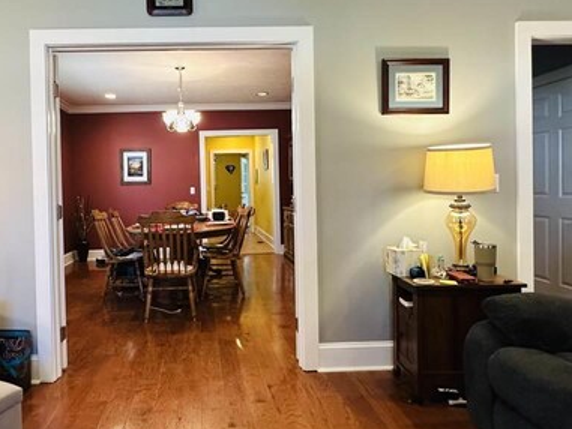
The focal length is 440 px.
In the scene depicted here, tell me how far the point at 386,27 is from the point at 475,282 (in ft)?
5.09

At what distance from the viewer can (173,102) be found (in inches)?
261

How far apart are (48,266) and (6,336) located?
452 mm

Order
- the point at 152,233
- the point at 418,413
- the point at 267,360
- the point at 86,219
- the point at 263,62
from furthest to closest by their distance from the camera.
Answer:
the point at 86,219 → the point at 263,62 → the point at 152,233 → the point at 267,360 → the point at 418,413

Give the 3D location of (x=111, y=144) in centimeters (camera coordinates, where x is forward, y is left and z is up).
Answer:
(666, 280, 112)

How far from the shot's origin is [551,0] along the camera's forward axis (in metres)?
2.94

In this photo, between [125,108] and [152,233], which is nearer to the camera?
[152,233]

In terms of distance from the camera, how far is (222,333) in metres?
3.39

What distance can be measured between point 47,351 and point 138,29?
2.00m

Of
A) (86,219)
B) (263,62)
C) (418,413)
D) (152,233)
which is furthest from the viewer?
(86,219)

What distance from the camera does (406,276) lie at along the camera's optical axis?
2.63 m

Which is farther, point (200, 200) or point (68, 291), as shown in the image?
point (200, 200)

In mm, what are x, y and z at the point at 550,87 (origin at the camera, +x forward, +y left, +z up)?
(4248, -2239, 1108)

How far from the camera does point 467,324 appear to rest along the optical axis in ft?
8.08

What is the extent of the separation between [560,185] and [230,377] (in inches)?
128

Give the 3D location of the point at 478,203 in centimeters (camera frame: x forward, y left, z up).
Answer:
(292, -114, 7)

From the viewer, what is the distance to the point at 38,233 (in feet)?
7.90

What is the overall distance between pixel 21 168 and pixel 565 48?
4227 millimetres

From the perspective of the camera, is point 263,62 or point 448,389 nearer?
point 448,389

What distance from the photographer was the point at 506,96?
2913 mm

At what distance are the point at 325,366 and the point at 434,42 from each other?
2.07 m

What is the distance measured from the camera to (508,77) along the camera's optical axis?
291cm

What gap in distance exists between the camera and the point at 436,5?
2.82m
